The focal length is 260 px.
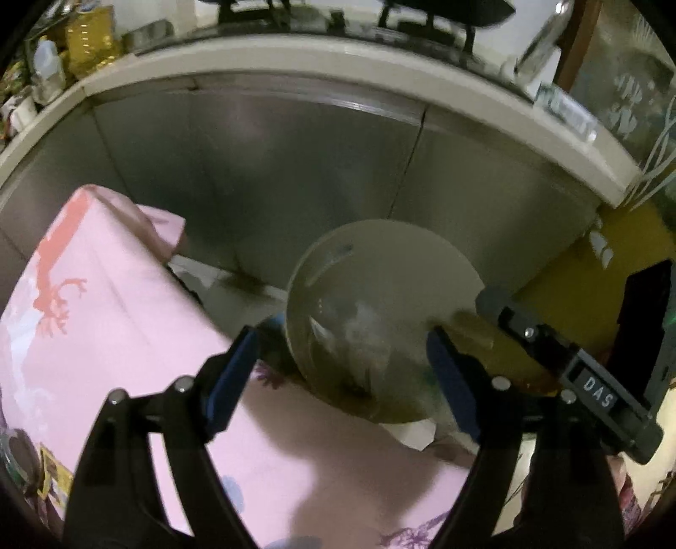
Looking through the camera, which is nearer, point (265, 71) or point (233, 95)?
point (265, 71)

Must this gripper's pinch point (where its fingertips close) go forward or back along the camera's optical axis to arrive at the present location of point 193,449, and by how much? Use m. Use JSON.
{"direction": "back", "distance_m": 0.085}

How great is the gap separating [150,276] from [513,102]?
1.479 ft

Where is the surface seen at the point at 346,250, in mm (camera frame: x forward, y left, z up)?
(297, -6, 20)

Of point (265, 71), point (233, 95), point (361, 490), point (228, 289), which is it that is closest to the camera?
point (361, 490)

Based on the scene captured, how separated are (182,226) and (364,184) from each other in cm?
31.3

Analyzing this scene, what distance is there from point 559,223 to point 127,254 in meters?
0.615

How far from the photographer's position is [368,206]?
43.7 centimetres

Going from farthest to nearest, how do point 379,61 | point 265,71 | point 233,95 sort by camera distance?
1. point 233,95
2. point 265,71
3. point 379,61

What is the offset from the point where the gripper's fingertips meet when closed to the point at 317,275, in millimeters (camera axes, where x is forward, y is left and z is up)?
(152, 26, 26)

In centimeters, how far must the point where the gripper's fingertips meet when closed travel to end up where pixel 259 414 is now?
8.9

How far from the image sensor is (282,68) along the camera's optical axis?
26.0 cm

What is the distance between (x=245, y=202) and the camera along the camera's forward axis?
0.512 m

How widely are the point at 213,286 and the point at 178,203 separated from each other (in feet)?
1.215

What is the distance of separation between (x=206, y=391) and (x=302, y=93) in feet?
1.178

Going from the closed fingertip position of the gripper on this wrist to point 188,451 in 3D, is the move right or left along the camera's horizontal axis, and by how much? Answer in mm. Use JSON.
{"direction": "left", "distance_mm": 39}

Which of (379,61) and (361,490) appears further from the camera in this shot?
(379,61)

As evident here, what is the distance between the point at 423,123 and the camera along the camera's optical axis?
0.294m

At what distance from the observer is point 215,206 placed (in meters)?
0.548

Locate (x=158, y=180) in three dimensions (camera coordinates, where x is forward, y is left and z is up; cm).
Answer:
(50.9, 46.1, 21.8)

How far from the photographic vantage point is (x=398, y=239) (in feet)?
0.977

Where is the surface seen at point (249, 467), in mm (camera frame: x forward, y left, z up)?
(132, 64, -139)

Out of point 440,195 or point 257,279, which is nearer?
point 440,195

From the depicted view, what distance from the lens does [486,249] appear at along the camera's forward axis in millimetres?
444

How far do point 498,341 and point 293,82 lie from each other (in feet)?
2.282

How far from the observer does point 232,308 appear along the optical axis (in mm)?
831

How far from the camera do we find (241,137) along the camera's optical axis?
374mm
